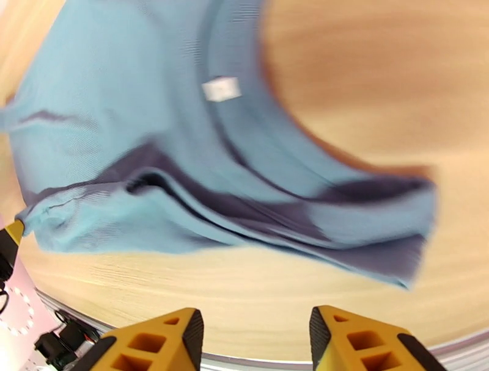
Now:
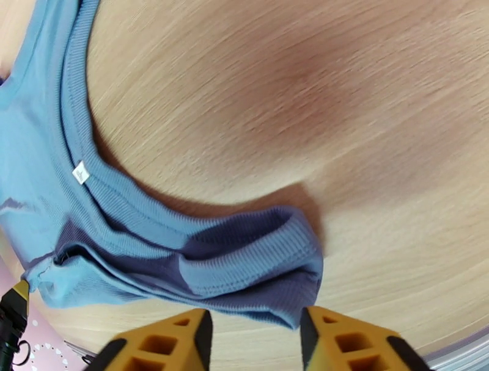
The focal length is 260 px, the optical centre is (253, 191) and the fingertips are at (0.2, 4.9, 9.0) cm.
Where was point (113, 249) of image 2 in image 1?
[217, 185]
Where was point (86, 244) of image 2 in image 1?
[169, 174]
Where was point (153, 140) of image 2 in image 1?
[325, 85]
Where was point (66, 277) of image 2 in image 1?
[97, 215]
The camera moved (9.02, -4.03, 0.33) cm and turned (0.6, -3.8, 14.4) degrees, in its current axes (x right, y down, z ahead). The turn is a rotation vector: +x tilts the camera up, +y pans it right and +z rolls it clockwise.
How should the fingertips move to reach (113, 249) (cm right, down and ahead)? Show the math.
Match in image 1: (217, 185)
Lens distortion: too large to triangulate
Depth by eye: about 16.2 cm
Right of the camera: about -10.2 cm
Down from the camera: about 4.2 cm
Offset = (right, down, depth) - fingertips = (-10.2, 4.2, 16.2) - (0.2, 4.9, 9.0) = (-10.4, -0.7, 7.2) cm
Between the fingers? no
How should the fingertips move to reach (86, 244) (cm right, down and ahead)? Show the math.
Match in image 1: (169, 174)
Lens distortion: too large to triangulate
Depth by eye: about 17.3 cm
Right of the camera: about -13.7 cm
Down from the camera: about 4.3 cm
Offset = (right, down, depth) - fingertips = (-13.7, 4.3, 17.3) - (0.2, 4.9, 9.0) = (-13.9, -0.6, 8.3) cm
Between the fingers? no
